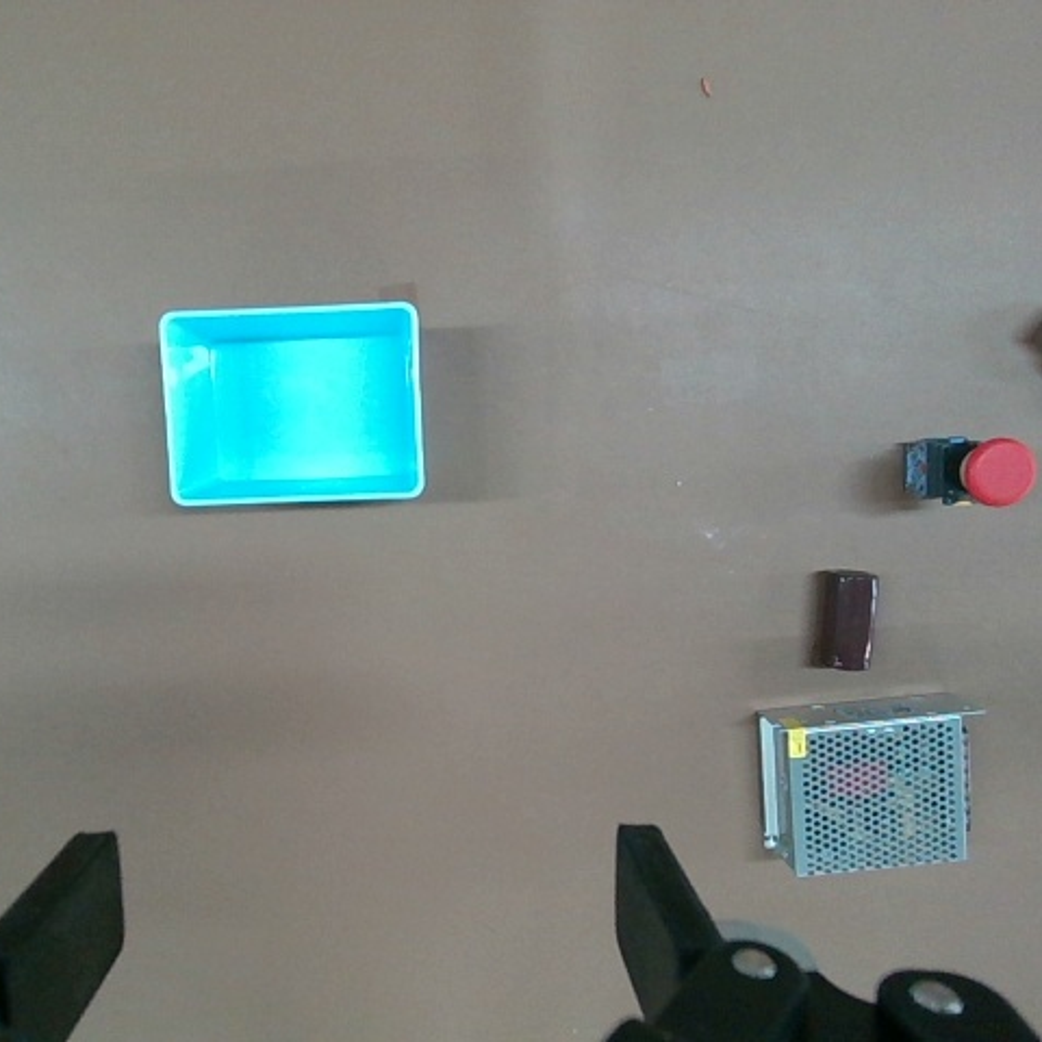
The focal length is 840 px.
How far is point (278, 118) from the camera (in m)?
0.518
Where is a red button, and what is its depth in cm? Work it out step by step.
Position in the image: (999, 467)
Endpoints: (962, 473), (1036, 473)
Size in the image = 1036 - 962 = 74 px
Actual size ≈ 4.0 cm
Depth = focal length · actual size / size in the image = 840 · 4.0 / 74 = 45.4 cm
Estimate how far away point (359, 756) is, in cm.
57.4
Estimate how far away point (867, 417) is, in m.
0.538
